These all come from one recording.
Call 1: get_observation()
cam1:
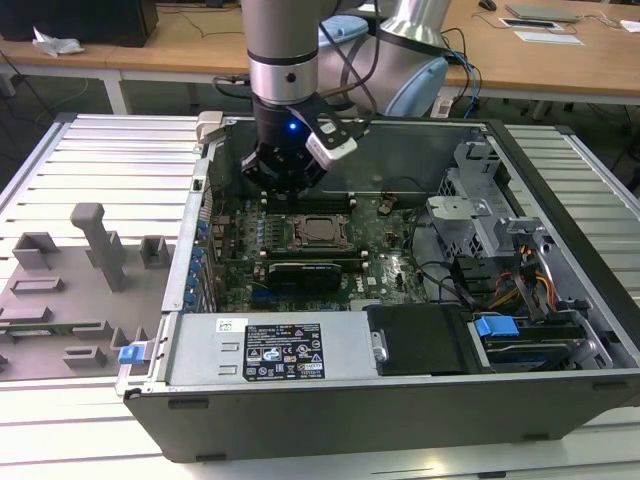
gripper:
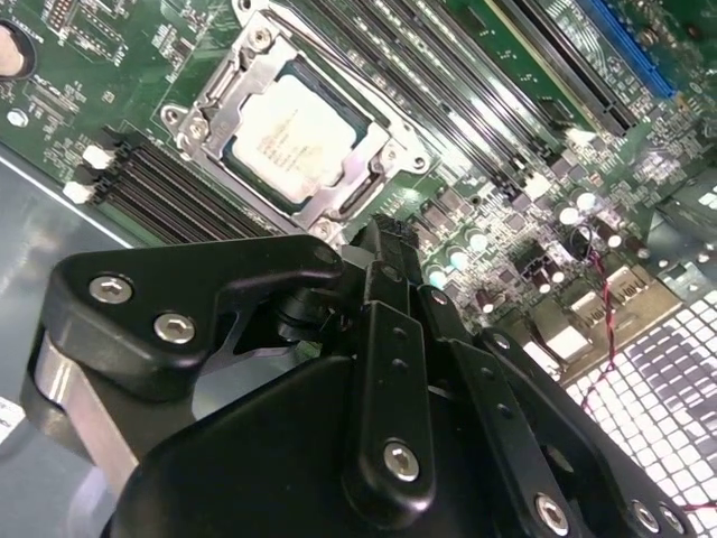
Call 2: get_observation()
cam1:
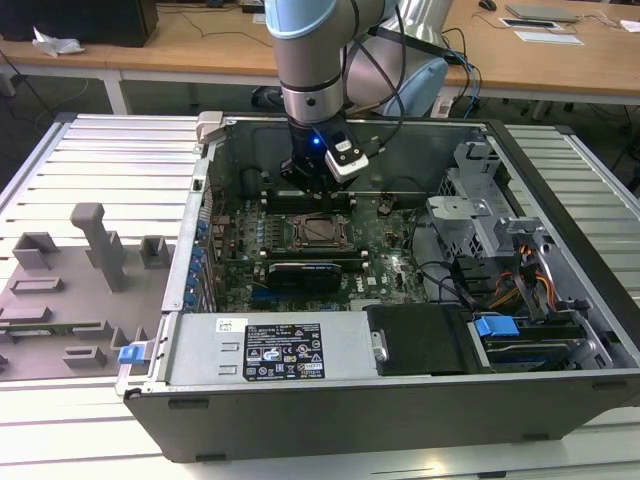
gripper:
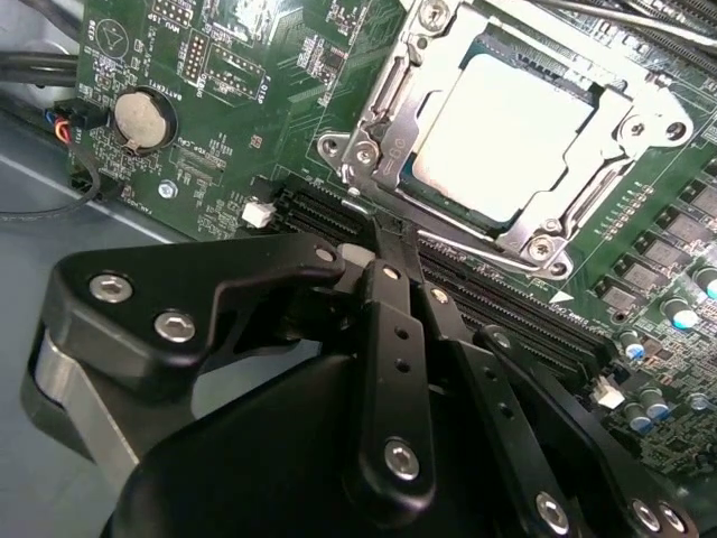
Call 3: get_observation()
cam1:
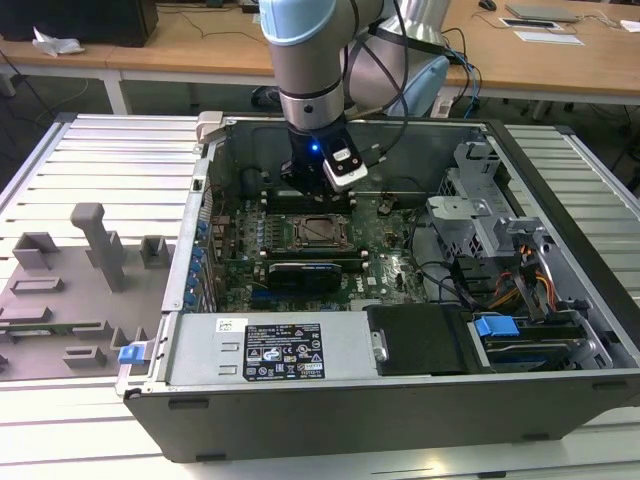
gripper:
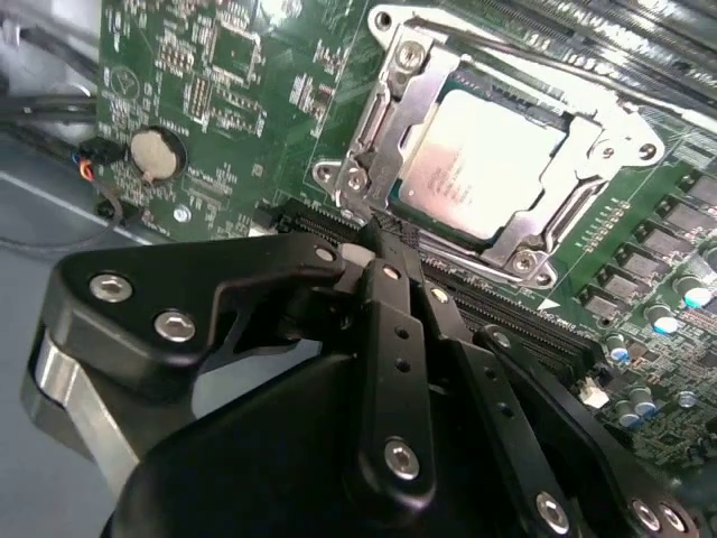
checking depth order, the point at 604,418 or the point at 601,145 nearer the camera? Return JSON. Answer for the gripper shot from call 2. {"value": "point at 601,145"}
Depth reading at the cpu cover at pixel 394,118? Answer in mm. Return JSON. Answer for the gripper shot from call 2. {"value_mm": 142}
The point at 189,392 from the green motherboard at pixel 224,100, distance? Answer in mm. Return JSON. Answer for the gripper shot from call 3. {"value_mm": 126}
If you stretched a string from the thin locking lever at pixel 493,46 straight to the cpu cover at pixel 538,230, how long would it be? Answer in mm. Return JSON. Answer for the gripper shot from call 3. {"value_mm": 63}
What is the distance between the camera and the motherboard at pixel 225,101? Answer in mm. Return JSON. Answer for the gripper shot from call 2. {"value_mm": 157}
